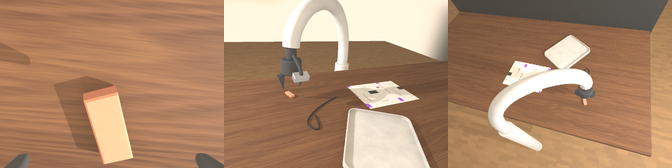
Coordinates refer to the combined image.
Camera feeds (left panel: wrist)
Euclidean distance, fingertips → the block? Tell me briefly.
=> I estimate 3.4 centimetres.
